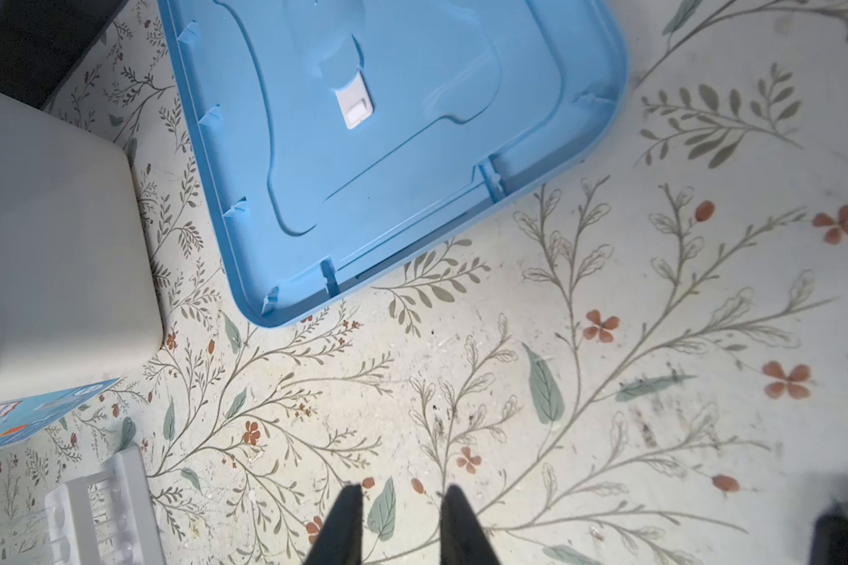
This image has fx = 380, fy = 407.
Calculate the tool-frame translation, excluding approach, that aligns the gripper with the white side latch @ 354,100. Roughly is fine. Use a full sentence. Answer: The horizontal and vertical correction to target the white side latch @ 354,100 is 24mm to the left and 79mm up.
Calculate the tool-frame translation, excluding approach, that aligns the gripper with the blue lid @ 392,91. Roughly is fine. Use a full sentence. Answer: The horizontal and vertical correction to target the blue lid @ 392,91 is 2mm to the left and 84mm up.
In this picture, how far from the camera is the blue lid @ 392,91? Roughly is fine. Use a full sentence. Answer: In camera coordinates, the blue lid @ 392,91 has a depth of 213mm.
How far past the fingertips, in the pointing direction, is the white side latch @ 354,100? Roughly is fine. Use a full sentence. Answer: The white side latch @ 354,100 lies ahead of the gripper tips, along the gripper axis, by 186mm.
